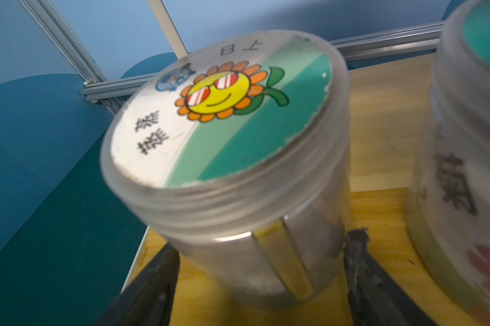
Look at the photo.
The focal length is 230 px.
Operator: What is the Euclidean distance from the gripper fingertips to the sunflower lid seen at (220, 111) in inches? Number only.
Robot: 2.5
